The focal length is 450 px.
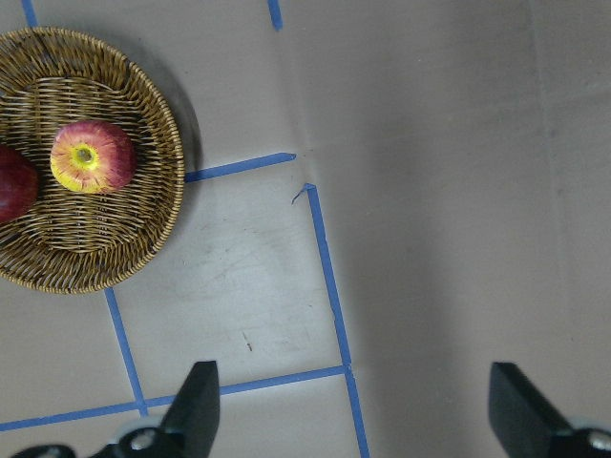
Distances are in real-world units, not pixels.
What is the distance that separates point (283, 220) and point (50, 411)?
34.7 cm

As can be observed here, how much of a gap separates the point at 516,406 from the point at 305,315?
35.0cm

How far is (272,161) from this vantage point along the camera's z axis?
1.451 feet

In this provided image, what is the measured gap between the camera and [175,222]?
0.456 meters

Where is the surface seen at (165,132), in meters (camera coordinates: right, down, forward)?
(-0.138, -0.090, 0.416)

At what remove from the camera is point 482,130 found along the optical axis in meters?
0.430

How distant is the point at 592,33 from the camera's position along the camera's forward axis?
1.345 feet

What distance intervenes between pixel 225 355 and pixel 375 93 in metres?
0.313

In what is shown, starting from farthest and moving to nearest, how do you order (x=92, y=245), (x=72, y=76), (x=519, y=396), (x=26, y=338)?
(x=26, y=338)
(x=92, y=245)
(x=72, y=76)
(x=519, y=396)

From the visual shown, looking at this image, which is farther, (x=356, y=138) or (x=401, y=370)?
(x=401, y=370)

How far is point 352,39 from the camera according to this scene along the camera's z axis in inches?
16.43

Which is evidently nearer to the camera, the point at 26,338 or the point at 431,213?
the point at 431,213

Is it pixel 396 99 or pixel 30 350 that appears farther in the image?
pixel 30 350

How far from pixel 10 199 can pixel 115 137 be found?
11.5 cm

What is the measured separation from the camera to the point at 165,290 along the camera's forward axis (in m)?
0.471

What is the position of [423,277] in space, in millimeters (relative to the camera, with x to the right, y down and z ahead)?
(113, 50, 460)

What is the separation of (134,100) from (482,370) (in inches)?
17.76

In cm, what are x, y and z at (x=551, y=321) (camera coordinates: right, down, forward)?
(24.9, 9.7, 46.7)

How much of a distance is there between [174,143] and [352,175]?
172 mm

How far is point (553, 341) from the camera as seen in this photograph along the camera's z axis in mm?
471

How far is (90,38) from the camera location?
1.278 ft

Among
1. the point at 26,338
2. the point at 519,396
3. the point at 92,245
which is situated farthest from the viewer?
the point at 26,338

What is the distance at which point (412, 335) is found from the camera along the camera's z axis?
0.473 meters
